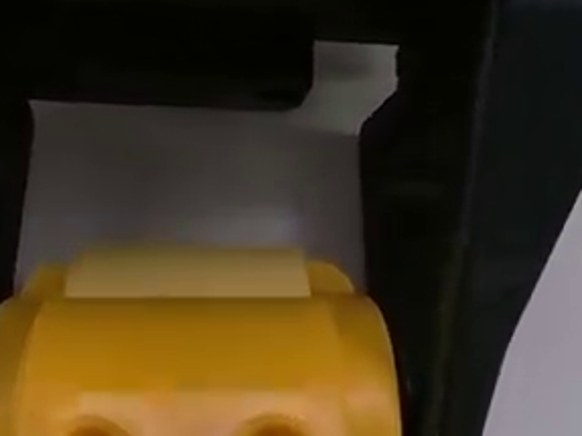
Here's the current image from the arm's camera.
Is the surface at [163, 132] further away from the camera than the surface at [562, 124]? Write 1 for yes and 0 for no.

1

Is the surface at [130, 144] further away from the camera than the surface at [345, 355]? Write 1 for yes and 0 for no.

1

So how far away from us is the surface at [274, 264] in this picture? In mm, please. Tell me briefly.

Close to 104 millimetres.

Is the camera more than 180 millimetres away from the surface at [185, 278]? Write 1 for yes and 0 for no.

0

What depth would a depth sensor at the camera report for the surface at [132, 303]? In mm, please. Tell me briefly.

94 millimetres or so.

